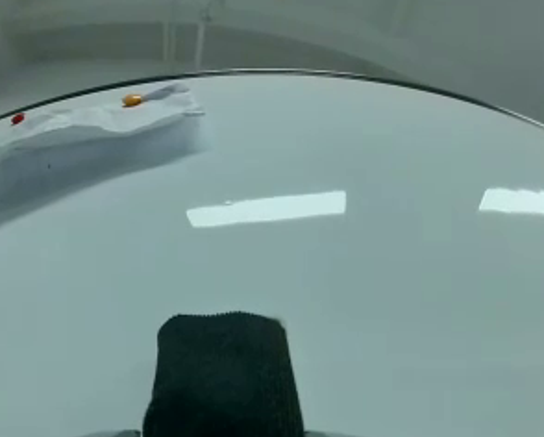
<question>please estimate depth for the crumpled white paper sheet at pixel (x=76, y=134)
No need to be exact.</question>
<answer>10 inches</answer>
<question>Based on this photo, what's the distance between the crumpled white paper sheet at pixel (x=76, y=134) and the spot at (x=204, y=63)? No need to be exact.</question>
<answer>70 inches</answer>
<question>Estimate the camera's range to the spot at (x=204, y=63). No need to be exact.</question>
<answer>70 inches</answer>
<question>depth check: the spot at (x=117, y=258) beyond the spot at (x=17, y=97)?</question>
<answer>No</answer>
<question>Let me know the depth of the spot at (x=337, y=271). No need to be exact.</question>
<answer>6 inches</answer>
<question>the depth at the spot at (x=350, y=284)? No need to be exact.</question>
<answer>6 inches</answer>
